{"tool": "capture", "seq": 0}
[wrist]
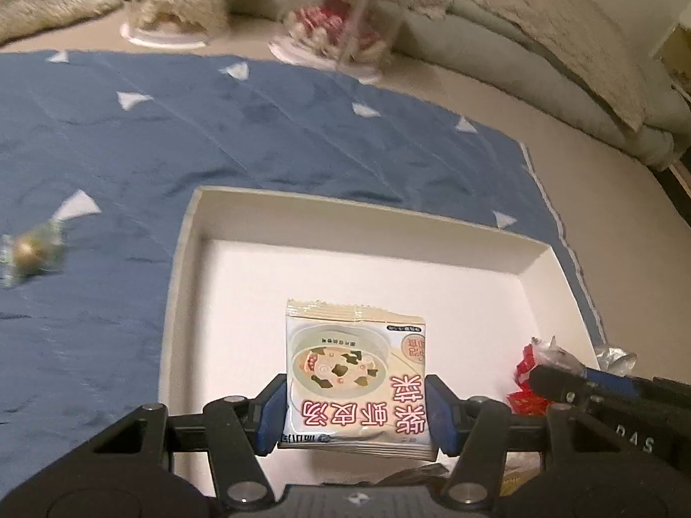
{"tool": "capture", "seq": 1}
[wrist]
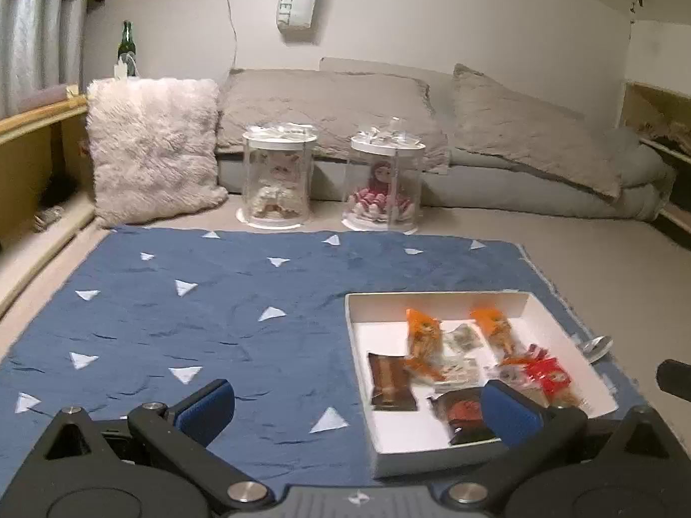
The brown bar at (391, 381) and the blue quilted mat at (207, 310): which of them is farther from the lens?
The blue quilted mat.

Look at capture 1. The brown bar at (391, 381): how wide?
4.9 centimetres.

